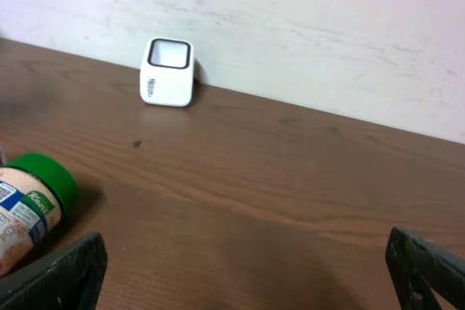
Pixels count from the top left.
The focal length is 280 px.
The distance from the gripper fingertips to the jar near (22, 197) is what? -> Roughly 20.2 cm
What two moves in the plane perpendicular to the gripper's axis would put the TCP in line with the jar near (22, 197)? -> Left 16.7 cm / down 4.6 cm
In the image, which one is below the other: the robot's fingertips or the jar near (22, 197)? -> The robot's fingertips
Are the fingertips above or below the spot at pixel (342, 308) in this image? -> Above
